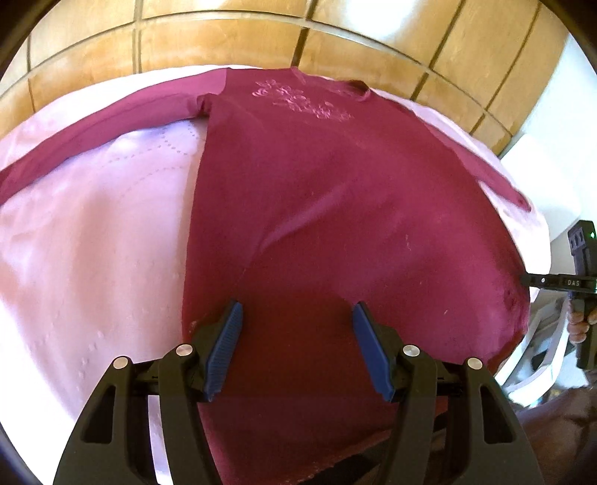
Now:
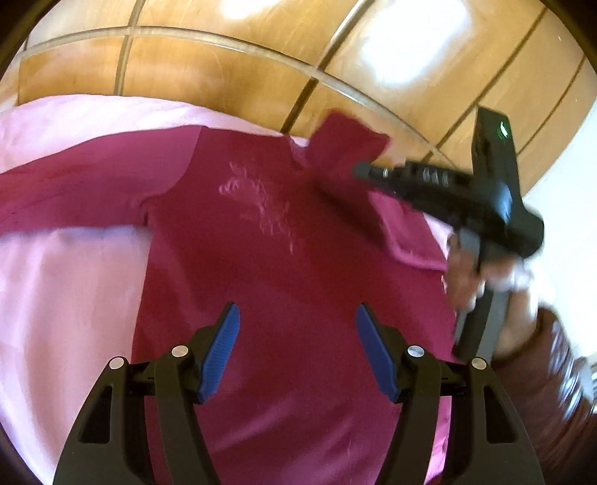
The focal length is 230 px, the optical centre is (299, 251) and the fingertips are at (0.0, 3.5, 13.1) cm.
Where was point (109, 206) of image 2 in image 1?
[166, 109]
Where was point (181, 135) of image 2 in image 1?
[210, 73]
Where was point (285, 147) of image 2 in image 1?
[297, 74]
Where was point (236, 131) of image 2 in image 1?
[255, 69]
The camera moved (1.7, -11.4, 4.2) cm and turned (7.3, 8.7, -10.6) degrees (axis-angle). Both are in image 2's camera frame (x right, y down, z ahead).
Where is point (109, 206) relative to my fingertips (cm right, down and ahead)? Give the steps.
Same point in image 1: (166, 109)
Lens distortion: too large to triangulate
Depth ~ 13.2 cm
Right of the camera ~ -15.0 cm
Down from the camera ~ -3.6 cm
Offset = (right, down, depth) - fingertips = (-15.0, -3.6, 13.2) - (0.0, 3.5, 13.1) = (-15.0, -7.1, 0.1) cm
Between the fingers? no
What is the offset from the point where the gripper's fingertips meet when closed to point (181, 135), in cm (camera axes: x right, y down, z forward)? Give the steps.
Same point in image 1: (210, 73)
Lens distortion: too large to triangulate
Depth ~ 21.1 cm
Right of the camera ~ -13.4 cm
Down from the camera ~ -13.1 cm
Offset = (right, down, depth) - fingertips = (-13.4, -13.1, 21.1) - (0.0, 3.5, 13.1) = (-13.4, -16.6, 8.0) cm
Between the fingers? no
